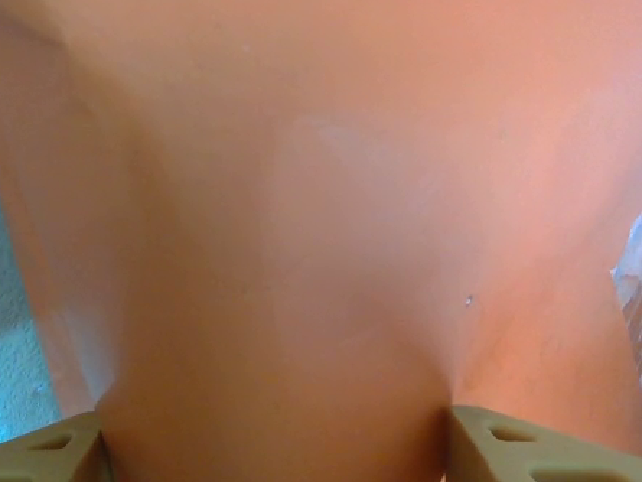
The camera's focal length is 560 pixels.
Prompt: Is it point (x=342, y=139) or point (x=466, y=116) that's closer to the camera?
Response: point (x=342, y=139)

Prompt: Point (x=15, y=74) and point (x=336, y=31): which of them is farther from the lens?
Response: point (x=336, y=31)

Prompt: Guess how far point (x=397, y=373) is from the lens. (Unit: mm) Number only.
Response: 92

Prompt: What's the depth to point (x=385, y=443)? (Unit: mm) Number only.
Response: 89

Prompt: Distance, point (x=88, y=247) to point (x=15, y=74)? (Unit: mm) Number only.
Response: 30

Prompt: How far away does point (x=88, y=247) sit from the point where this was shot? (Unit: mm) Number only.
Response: 82

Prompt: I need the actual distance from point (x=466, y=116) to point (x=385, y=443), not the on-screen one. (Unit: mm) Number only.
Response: 75

